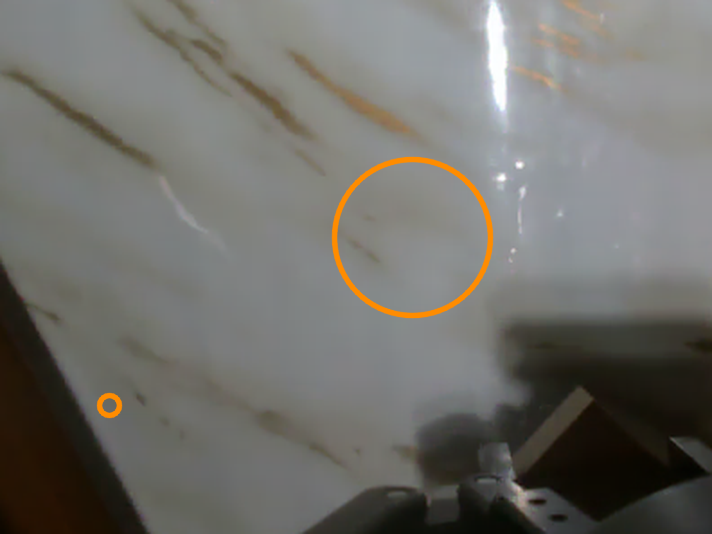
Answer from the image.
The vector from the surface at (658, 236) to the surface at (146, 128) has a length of 25 centimeters.
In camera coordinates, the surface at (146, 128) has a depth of 40 centimeters.
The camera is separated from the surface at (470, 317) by 38 centimeters.
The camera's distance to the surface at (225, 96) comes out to 39 centimeters.
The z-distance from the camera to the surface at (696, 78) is 35 centimeters.
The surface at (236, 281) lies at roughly 40 centimeters from the camera.
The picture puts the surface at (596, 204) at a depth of 37 centimeters.
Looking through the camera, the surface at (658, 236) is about 36 centimeters away.
